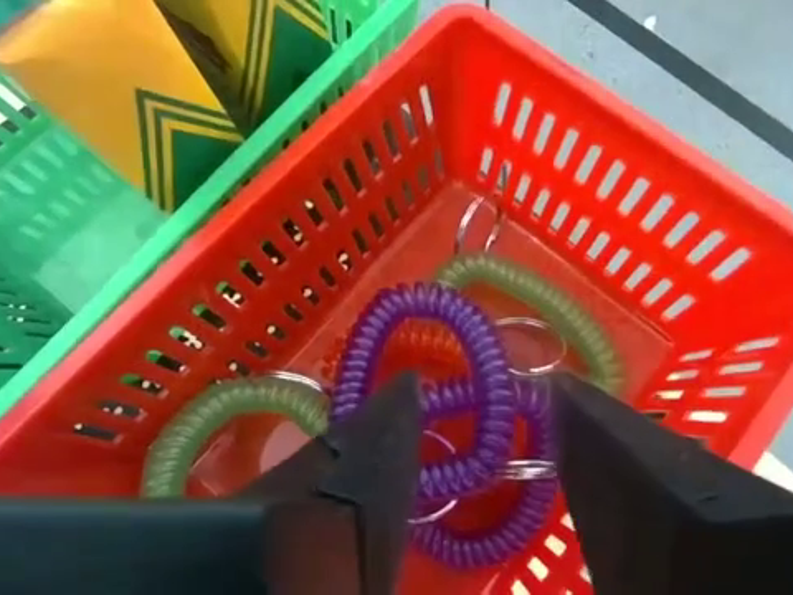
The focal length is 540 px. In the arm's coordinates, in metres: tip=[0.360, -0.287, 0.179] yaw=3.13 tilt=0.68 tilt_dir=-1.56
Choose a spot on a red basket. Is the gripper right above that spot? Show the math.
Red basket: at (717, 286)
Spot straight below the gripper: (492, 397)
Gap right in the image: about 0.058 m
Gap up in the image: about 0.029 m
Image right, in the arm's axes = (cos(yaw), sin(yaw)) = (cos(3.13), sin(3.13)) = (-1.000, 0.012)
Image up, in the arm's axes = (-sin(yaw), cos(yaw)) = (-0.012, -1.000)
Move = gap right * image right + gap up * image up = 0.058 * (-1.000, 0.012) + 0.029 * (-0.012, -1.000) = (-0.058, -0.028) m
Target = tip + move = (0.360, -0.287) + (-0.058, -0.028) = (0.302, -0.315) m
Length of the move = sqrt((-0.058)^2 + (-0.028)^2) = 0.064 m
Lined up (within 0.02 m)? 0.064 >= 0.02, so no
